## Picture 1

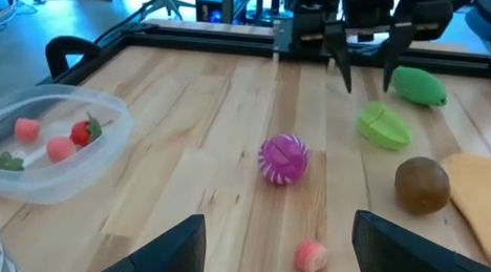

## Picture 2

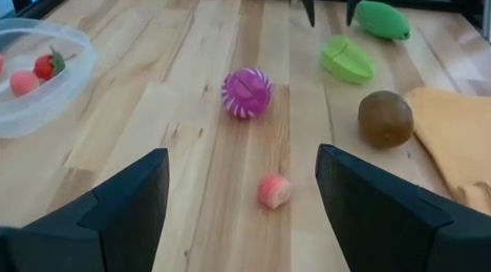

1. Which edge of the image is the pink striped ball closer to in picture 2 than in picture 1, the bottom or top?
Top
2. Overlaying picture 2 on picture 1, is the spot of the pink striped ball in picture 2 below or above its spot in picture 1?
Above
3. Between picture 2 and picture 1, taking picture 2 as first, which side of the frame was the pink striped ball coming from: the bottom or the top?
The top
